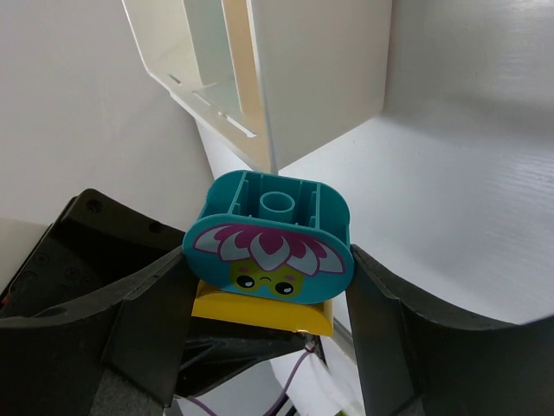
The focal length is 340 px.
To pick up the teal rounded plastic block at [268, 237], how wide is it across in millimeters? 53 mm.
